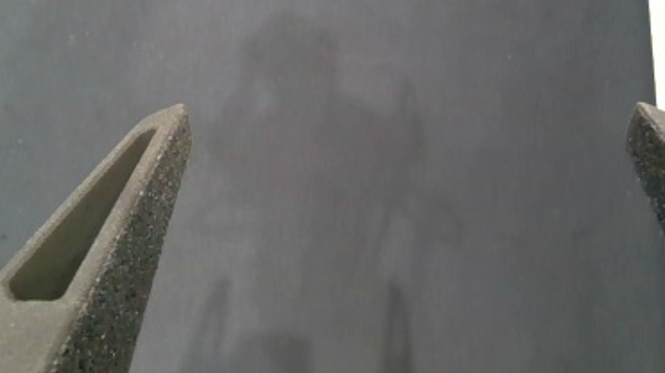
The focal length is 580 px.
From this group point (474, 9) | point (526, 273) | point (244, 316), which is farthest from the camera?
point (474, 9)

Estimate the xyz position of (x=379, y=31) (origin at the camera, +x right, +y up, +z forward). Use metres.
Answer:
(0.031, 0.103, 0.380)

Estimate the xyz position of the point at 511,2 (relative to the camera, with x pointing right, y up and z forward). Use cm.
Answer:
(12.7, 13.0, 39.9)

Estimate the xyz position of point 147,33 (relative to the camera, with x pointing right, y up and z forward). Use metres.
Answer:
(-0.112, 0.094, 0.355)

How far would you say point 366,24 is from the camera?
1.244ft

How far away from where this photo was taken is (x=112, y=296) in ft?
0.28

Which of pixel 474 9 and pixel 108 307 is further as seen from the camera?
pixel 474 9

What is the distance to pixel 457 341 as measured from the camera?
35.4 cm

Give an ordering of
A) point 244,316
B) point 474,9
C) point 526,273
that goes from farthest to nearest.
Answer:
1. point 474,9
2. point 526,273
3. point 244,316

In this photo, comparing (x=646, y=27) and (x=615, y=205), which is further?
(x=646, y=27)

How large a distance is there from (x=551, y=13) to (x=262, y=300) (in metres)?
0.28

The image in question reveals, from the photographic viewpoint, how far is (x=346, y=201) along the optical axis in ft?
1.17

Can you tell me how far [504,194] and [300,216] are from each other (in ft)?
0.44

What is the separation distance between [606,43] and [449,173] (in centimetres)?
15.9

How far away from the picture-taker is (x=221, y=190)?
347 millimetres

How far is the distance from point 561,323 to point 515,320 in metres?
0.03

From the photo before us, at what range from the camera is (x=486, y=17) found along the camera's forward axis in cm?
39.4

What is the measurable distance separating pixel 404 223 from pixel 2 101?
0.24 meters

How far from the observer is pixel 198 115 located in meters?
0.35

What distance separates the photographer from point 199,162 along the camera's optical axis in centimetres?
34.7

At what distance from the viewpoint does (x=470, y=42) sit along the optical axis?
0.39 metres

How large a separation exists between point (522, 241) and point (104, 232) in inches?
12.75

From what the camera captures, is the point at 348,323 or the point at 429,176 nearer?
the point at 348,323
